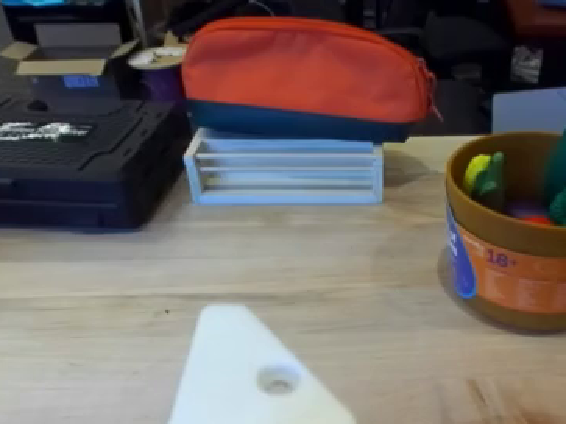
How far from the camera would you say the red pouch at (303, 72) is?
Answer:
Somewhere near 20.8 in.
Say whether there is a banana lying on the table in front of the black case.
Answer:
No, there is no banana lying there.
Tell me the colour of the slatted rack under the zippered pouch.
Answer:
The slatted rack is white.
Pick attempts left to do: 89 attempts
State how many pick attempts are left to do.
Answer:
There are 89 pick attempts left to do.
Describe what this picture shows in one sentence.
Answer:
A wooden table holds a two-tone zippered pouch resting on a white slatted rack, with a black case to the left and an orange-brown tub of colourful items to the right.
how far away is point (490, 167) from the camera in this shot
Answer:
It's 15.0 in away.
